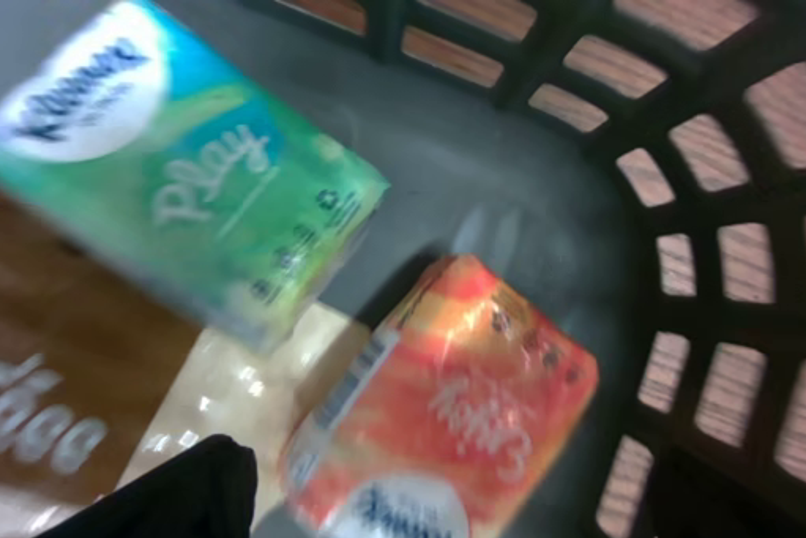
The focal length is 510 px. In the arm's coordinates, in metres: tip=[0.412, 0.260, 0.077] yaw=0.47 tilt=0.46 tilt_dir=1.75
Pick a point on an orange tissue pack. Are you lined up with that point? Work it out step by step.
Orange tissue pack: at (445, 418)
Where the gripper would land: (425, 422)
Offset right in the image ≈ 0.004 m
Offset up in the image ≈ 0.001 m
Image right, in the arm's axes = (cos(yaw), sin(yaw)) = (cos(0.47), sin(0.47)) = (0.892, 0.453)
Image up, in the arm's axes = (-sin(yaw), cos(yaw)) = (-0.453, 0.892)
Move = offset right · image right + offset up · image up = 0.004 · (0.892, 0.453) + 0.001 · (-0.453, 0.892) = (0.003, 0.003) m
New position = tip + move = (0.412, 0.260) + (0.003, 0.003) = (0.415, 0.263) m
Distance to move = √(0.003² + 0.003²) = 0.004 m
Lined up (within 0.02 m)? 0.004 < 0.02, so yes
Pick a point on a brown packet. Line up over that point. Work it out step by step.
Brown packet: at (19, 412)
Where the gripper would land: (425, 422)
Offset right in the image ≈ -0.091 m
Offset up in the image ≈ 0.004 m
Image right, in the arm's axes = (cos(yaw), sin(yaw)) = (cos(0.47), sin(0.47)) = (0.892, 0.453)
Image up, in the arm's axes = (-sin(yaw), cos(yaw)) = (-0.453, 0.892)
Move = offset right · image right + offset up · image up = -0.091 · (0.892, 0.453) + 0.004 · (-0.453, 0.892) = (-0.083, -0.038) m
New position = tip + move = (0.412, 0.260) + (-0.083, -0.038) = (0.329, 0.222) m
Distance to move = √((-0.083)² + (-0.038)²) = 0.091 m
Already lined up (within 0.02 m)? 0.091 ≥ 0.02, so no
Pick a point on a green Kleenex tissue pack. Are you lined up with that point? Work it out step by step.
Green Kleenex tissue pack: at (177, 174)
Where the gripper would land: (425, 422)
Offset right in the image ≈ -0.056 m
Offset up in the image ≈ 0.057 m
Image right, in the arm's axes = (cos(yaw), sin(yaw)) = (cos(0.47), sin(0.47)) = (0.892, 0.453)
Image up, in the arm's axes = (-sin(yaw), cos(yaw)) = (-0.453, 0.892)
Move = offset right · image right + offset up · image up = -0.056 · (0.892, 0.453) + 0.057 · (-0.453, 0.892) = (-0.076, 0.025) m
New position = tip + move = (0.412, 0.260) + (-0.076, 0.025) = (0.336, 0.285) m
Distance to move = √((-0.076)² + 0.025²) = 0.080 m
Lined up (within 0.02 m)? 0.080 ≥ 0.02, so no
